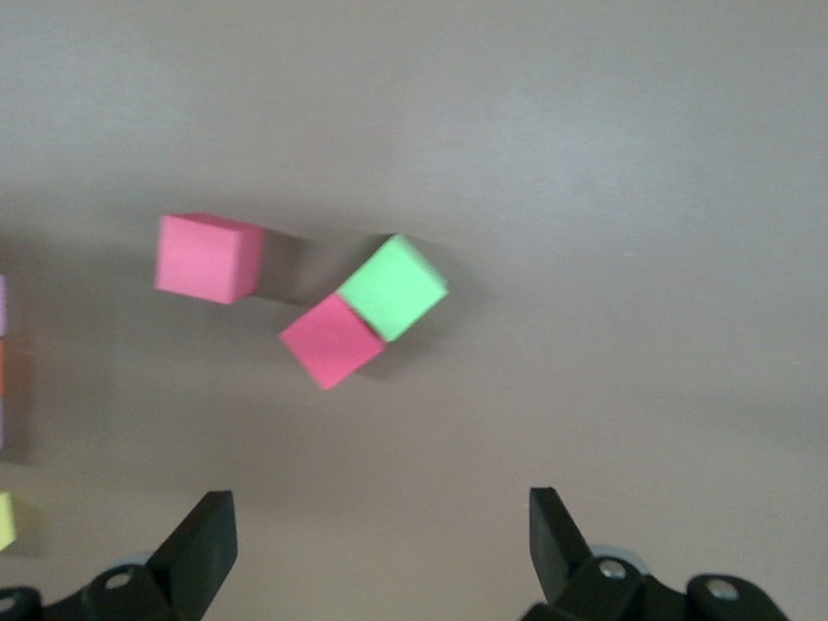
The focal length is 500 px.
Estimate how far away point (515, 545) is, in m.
0.498
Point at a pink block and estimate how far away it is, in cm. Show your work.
Location: (329, 339)
Edge pixels: (309, 311), (355, 369)
Apparent size = √((355 - 309)² + (369 - 311)²) = 74 px
Actual size ≈ 5.8 cm
Depth = focal length · actual size / apparent size = 500 · 5.8 / 74 = 39.2 cm
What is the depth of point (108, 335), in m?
0.471
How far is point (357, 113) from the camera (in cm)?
41.0
